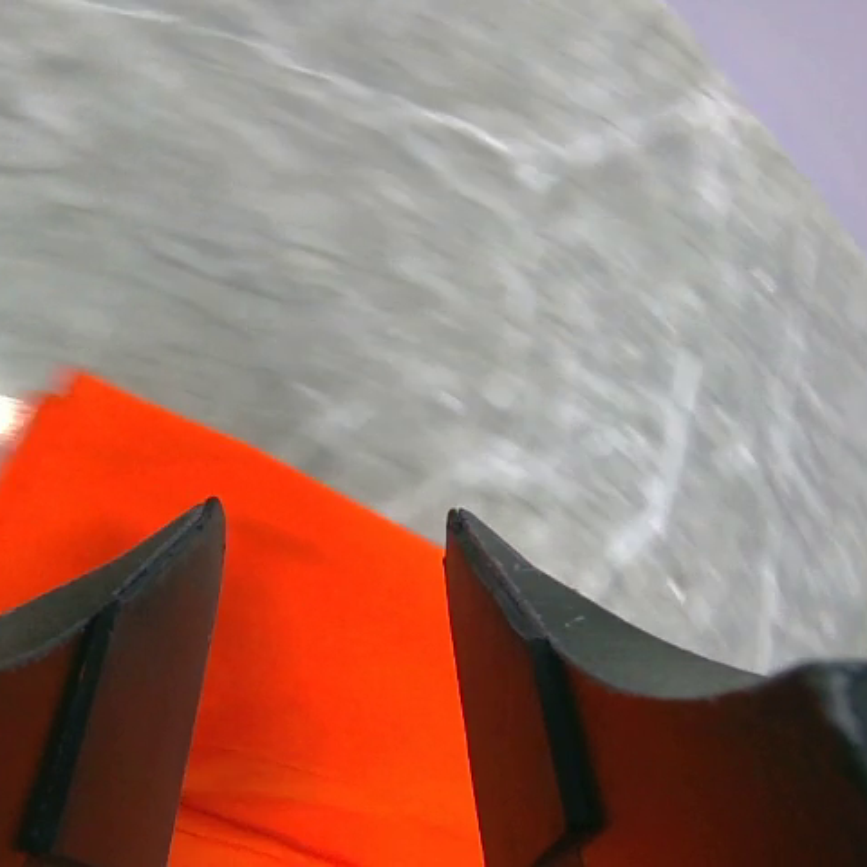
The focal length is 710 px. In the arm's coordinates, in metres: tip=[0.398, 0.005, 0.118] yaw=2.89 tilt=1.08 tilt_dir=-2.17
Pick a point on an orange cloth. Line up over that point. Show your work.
Orange cloth: at (329, 754)
Spot straight below the gripper: (179, 513)
Gap right in the image ≈ 0.056 m
Gap up in the image ≈ -0.087 m
Image right, in the arm's axes = (cos(yaw), sin(yaw)) = (cos(2.89), sin(2.89)) = (-0.969, 0.249)
Image up, in the arm's axes = (-sin(yaw), cos(yaw)) = (-0.249, -0.969)
Move = gap right × image right + gap up × image up = 0.056 × (-0.969, 0.249) + (-0.087) × (-0.249, -0.969) = (-0.033, 0.098) m
Goal = tip + move = (0.398, 0.005) + (-0.033, 0.098) = (0.365, 0.103) m
Distance to move = √((-0.033)² + 0.098²) = 0.103 m
Already lined up (within 0.02 m)? 0.103 ≥ 0.02, so no
